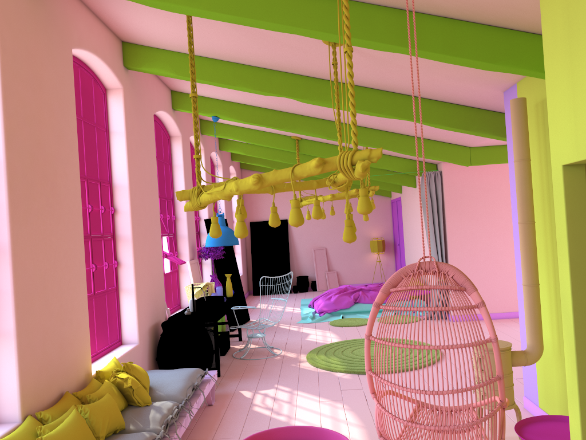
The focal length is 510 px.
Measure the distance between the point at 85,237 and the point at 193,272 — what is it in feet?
11.1

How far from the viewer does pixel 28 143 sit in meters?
3.68

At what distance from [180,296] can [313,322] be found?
2974 mm

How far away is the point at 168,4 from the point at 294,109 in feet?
12.7

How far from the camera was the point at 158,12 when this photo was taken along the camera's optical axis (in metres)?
4.64

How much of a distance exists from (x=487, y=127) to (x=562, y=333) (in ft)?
8.13

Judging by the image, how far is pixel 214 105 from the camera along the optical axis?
25.5 ft

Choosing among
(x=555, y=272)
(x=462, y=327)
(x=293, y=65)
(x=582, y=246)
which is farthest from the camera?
(x=462, y=327)

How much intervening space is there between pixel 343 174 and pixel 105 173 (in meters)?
3.41

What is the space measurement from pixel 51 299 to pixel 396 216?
11.8m

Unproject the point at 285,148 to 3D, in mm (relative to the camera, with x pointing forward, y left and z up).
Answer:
(9746, 137, 1481)

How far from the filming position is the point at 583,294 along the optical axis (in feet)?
8.73

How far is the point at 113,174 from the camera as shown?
5716 millimetres

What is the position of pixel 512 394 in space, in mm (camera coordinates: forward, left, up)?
(4057, -1755, -1346)

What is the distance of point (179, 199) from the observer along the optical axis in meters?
4.22

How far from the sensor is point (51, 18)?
4147 millimetres

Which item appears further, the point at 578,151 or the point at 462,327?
the point at 462,327

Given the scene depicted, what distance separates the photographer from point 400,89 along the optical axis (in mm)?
5496

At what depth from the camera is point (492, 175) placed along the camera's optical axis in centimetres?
928

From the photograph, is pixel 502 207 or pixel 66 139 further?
pixel 502 207

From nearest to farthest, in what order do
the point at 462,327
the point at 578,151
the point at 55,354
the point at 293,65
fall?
the point at 578,151
the point at 55,354
the point at 293,65
the point at 462,327

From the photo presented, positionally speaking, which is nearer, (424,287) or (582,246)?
(582,246)

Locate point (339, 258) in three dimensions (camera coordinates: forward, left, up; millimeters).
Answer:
(15382, -1396, -993)
